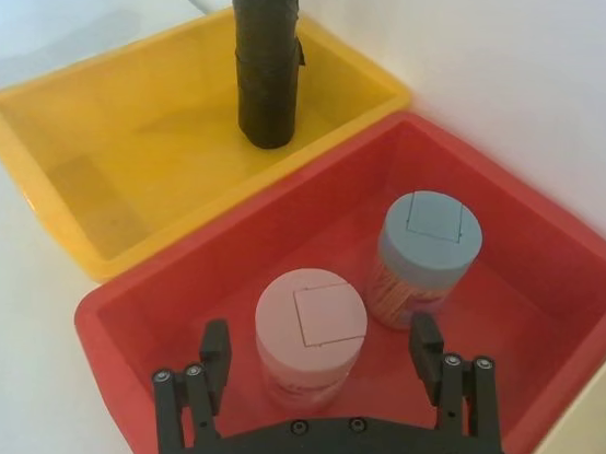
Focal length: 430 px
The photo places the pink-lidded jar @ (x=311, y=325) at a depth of 0.183 metres.
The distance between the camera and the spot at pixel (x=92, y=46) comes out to 0.430 metres.
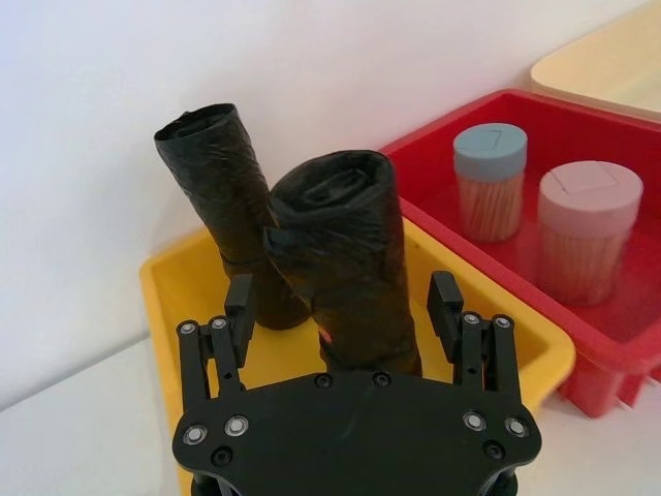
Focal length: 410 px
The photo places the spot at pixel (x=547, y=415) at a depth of 0.231 metres.
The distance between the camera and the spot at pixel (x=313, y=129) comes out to 0.343 metres.
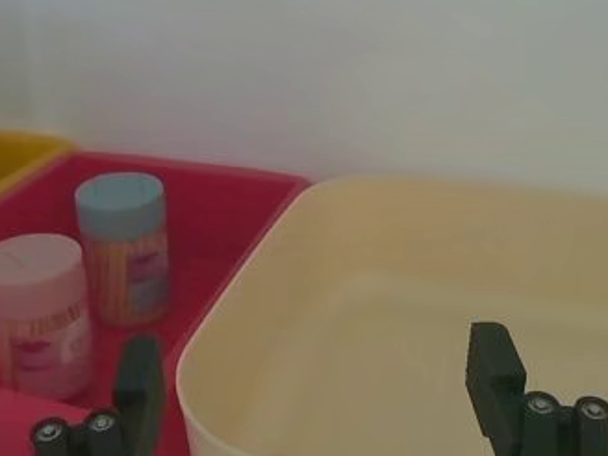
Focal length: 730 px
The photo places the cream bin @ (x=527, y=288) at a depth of 0.444 metres.
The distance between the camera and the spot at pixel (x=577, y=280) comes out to 0.435 metres.
